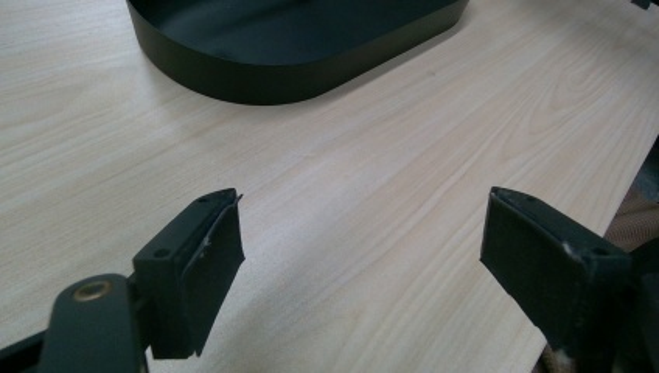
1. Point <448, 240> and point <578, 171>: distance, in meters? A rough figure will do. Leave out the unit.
0.12
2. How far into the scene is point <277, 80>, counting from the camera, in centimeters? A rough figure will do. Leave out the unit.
18
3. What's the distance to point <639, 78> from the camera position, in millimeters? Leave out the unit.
311
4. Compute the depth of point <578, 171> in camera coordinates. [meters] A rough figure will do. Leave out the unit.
0.22
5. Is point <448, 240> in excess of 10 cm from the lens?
Yes
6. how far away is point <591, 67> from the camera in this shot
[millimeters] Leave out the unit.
303
